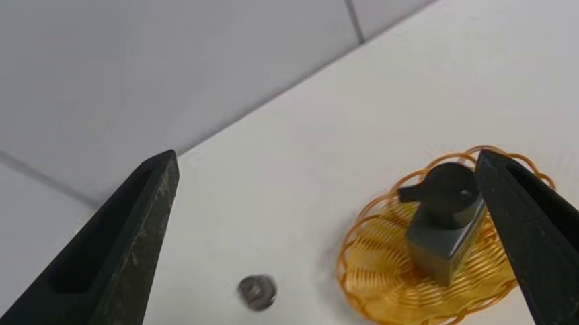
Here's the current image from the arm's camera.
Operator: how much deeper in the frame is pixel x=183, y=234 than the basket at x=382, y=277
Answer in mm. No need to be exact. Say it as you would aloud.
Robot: one hundred thirty-seven millimetres
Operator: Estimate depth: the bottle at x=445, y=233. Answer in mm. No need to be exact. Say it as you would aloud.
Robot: two hundred eighty-six millimetres
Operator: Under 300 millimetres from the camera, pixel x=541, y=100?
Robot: no
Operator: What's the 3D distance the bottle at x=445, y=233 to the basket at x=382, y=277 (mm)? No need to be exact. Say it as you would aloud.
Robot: ninety millimetres
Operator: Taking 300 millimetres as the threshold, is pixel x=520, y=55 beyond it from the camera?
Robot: yes
